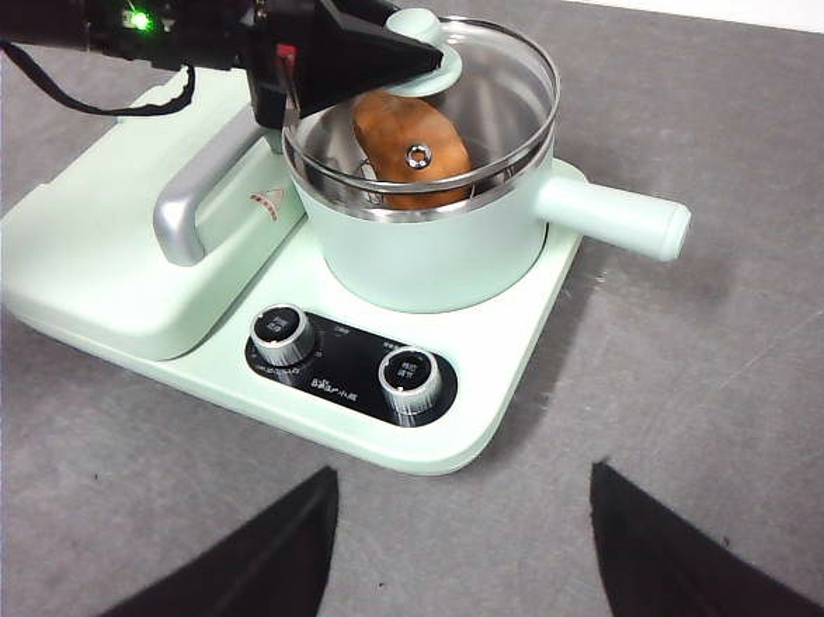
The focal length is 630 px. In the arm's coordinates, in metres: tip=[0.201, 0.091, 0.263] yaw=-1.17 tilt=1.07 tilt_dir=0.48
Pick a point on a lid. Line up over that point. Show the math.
Lid: at (515, 76)
Where the gripper would land: below the image
Error right in the image ≈ 0.019 m
Error up in the image ≈ 0.301 m
Image right, in the arm's axes = (cos(yaw), sin(yaw)) = (cos(-1.17), sin(-1.17)) = (0.390, -0.921)
Image up, in the arm's axes = (-sin(yaw), cos(yaw)) = (0.921, 0.390)
Move = error right · image right + error up · image up = 0.019 · (0.390, -0.921) + 0.301 · (0.921, 0.390) = (0.285, 0.100) m
Goal = tip + move = (0.201, 0.091) + (0.285, 0.100) = (0.486, 0.191) m
Length of the move = √(0.285² + 0.100²) = 0.302 m
Lined up already (within 0.02 m)? 0.302 ≥ 0.02, so no
